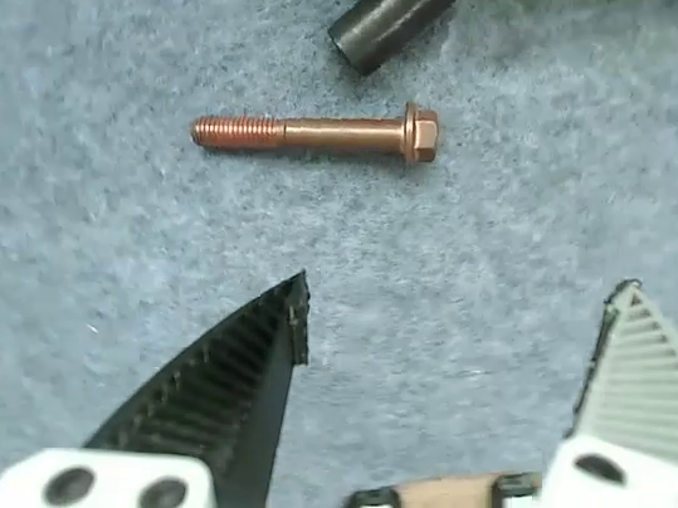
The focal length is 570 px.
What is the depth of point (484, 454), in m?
0.213
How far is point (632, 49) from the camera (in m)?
0.169
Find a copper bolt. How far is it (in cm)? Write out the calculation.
Position in the image: (409, 136)
Edge pixels: (191, 132), (438, 132)
Size in the image = 438 − 191 = 247 px
True size ≈ 7.7 cm
Distance = focal length × true size / size in the image = 570 × 7.7 / 247 = 17.8 cm
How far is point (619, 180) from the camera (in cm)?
18.1
